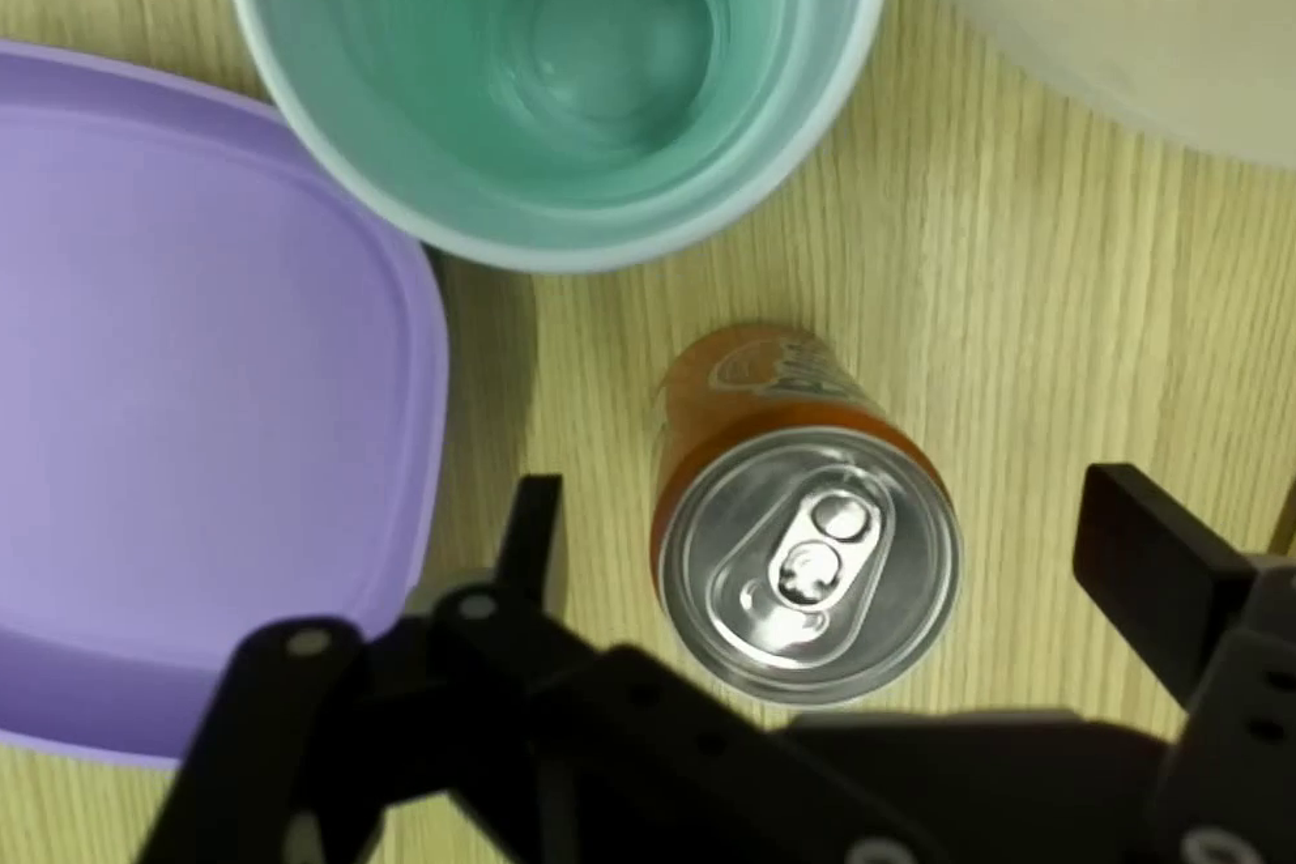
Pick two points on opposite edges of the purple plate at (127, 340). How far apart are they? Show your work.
True span ≈ 18.1 cm
Edge pixels: (123, 64), (123, 761)
Apparent span = 761 - 64 = 697 px
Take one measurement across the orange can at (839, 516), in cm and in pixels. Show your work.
True span ≈ 5.4 cm
Edge pixels: (654, 509), (957, 521)
Apparent span = √((957 - 654)² + (521 - 509)²) = 303 px
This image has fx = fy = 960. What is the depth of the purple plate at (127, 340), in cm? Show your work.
Distance from the camera = focal length · true span / apparent span = 960 · 18.1 / 697 = 24.9 cm
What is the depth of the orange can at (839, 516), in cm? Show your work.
Distance from the camera = focal length · true span / apparent span = 960 · 5.4 / 303 = 17.1 cm
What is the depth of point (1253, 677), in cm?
9.4
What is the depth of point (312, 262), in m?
0.26
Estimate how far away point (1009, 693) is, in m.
0.29
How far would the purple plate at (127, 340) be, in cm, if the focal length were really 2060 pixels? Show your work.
Distance from the camera = focal length · true span / apparent span = 2060 · 18.1 / 697 = 53.5 cm
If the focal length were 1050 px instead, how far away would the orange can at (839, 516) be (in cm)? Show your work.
Distance from the camera = focal length · true span / apparent span = 1050 · 5.4 / 303 = 18.7 cm
